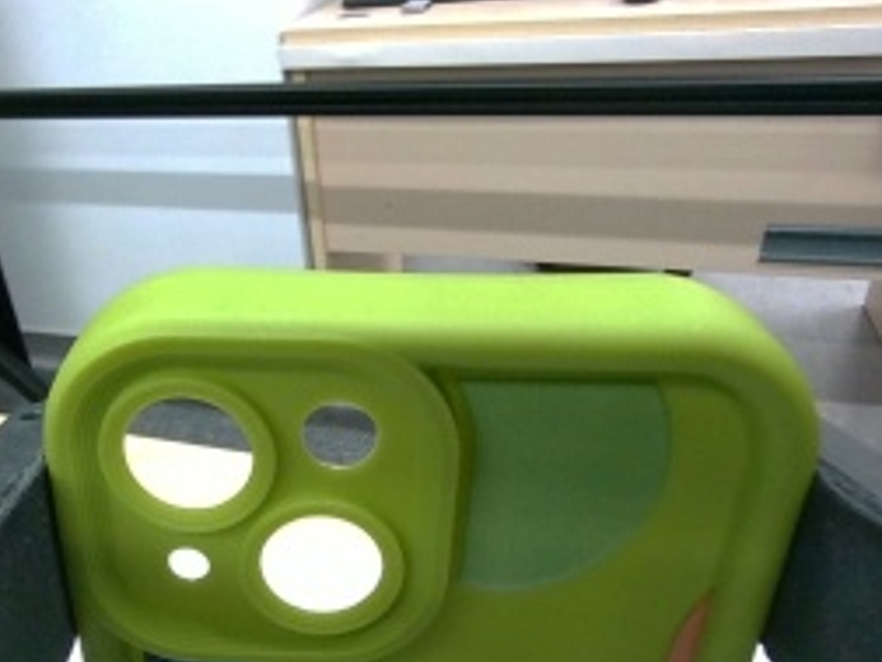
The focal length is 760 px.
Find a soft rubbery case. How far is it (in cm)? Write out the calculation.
Location: (442, 621)
Edge pixels: (61, 537), (789, 537)
Size in the image = 789 - 61 = 728 px
Real size ≈ 7.5 cm
Distance from the camera = focal length × real size / size in the image = 760 × 7.5 / 728 = 7.8 cm
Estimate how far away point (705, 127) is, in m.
1.19
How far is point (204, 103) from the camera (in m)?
1.10
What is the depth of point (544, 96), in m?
0.94
